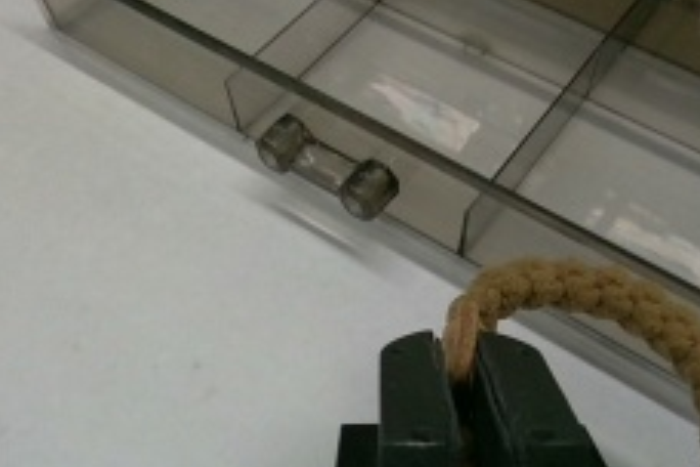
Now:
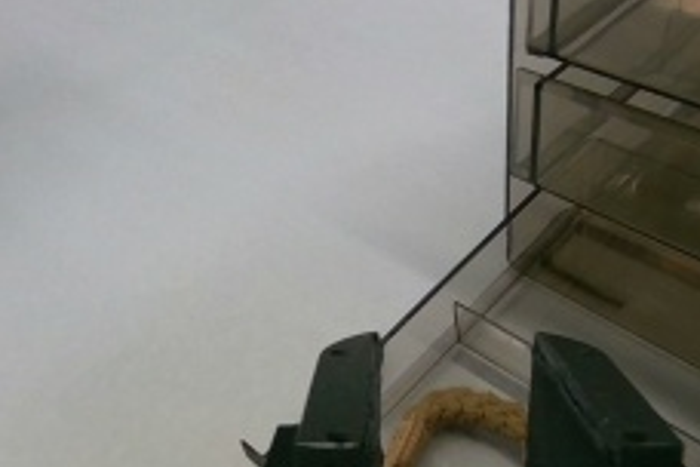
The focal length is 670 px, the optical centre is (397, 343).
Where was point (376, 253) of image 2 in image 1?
out of view
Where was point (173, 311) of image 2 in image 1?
out of view
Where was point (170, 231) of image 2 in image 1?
out of view
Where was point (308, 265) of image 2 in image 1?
out of view
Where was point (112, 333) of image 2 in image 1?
out of view
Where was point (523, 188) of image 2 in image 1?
out of view
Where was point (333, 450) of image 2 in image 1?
on the gripper
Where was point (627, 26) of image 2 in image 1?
out of view
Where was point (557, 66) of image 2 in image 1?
out of view
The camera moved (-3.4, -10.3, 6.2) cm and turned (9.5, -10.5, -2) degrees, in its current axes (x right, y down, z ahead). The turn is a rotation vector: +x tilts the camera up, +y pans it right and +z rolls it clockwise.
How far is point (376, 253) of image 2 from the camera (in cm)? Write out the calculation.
Same point in image 1: out of view, so can't triangulate
Estimated depth ≈ 22.0 cm
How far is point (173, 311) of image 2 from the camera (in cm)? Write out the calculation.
Same point in image 1: out of view, so can't triangulate
Estimated depth ≈ 21.5 cm
